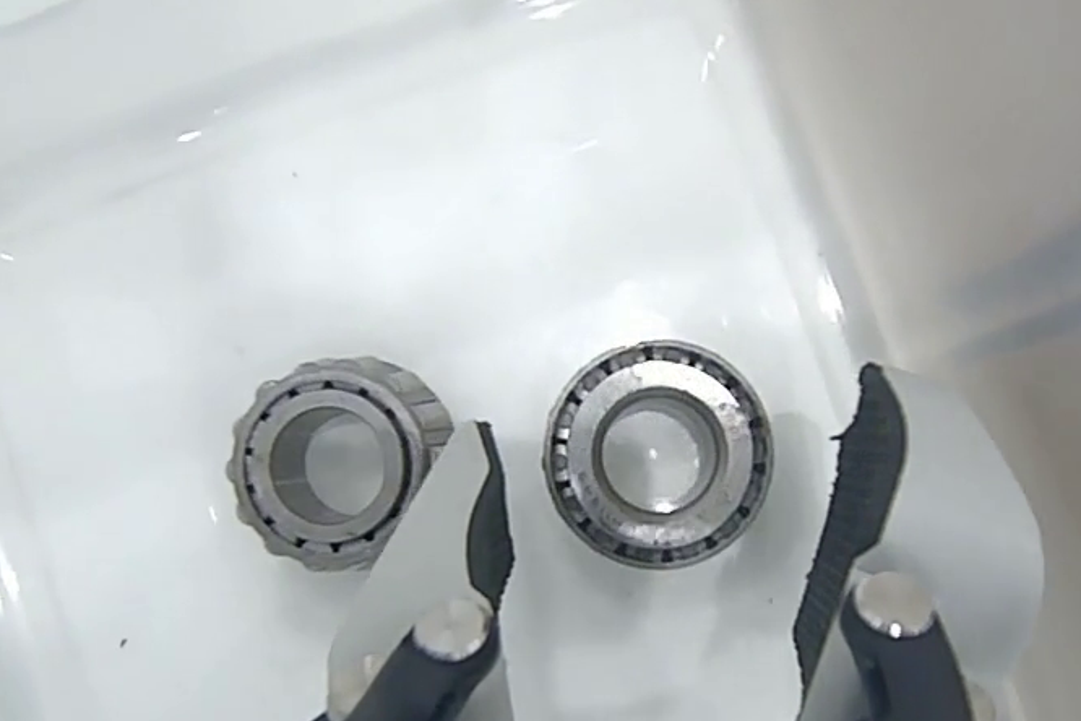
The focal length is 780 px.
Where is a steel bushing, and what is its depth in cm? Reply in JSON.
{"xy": [340, 440], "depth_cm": 14.0}
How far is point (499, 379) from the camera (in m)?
0.14
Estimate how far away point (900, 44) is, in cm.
10.5
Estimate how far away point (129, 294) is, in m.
0.14
